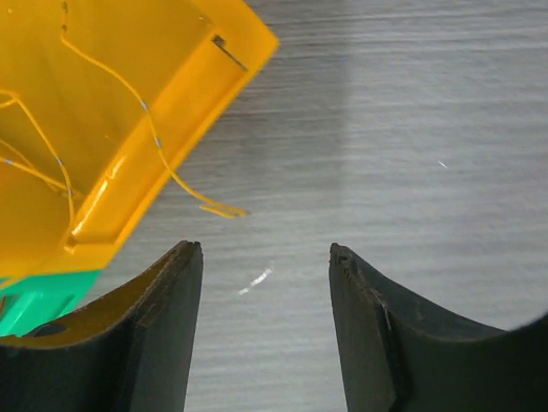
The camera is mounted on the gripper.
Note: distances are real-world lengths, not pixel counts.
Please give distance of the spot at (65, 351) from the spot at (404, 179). about 180 mm
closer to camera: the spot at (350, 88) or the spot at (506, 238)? the spot at (350, 88)
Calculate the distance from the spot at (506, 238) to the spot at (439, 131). about 74 mm
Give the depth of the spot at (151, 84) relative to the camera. about 177 mm
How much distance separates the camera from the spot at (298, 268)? about 220 mm
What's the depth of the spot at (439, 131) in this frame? about 194 mm
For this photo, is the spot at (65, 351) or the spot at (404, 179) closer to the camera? the spot at (65, 351)
